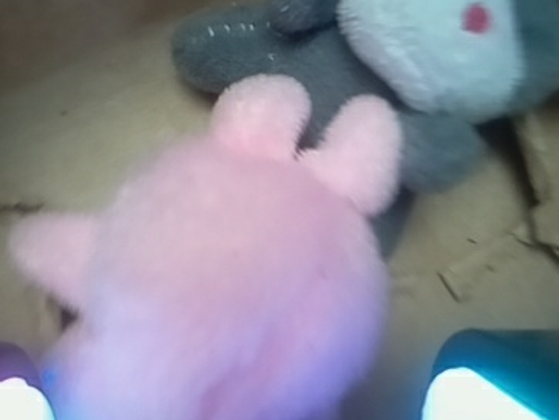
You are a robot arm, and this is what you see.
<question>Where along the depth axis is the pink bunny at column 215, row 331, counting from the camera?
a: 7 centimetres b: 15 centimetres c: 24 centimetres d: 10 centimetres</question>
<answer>a</answer>
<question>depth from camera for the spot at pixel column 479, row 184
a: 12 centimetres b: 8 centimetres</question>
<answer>a</answer>
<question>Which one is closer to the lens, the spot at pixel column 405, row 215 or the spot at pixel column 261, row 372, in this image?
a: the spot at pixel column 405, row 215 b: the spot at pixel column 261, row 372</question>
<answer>b</answer>
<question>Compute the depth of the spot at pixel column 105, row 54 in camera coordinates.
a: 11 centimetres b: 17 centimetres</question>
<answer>a</answer>
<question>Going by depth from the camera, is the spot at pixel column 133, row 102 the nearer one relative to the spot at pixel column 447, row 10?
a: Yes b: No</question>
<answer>b</answer>
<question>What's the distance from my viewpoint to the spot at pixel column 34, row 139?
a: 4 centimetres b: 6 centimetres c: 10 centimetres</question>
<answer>c</answer>
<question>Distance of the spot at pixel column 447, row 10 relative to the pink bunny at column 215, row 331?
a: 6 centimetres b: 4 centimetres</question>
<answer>a</answer>
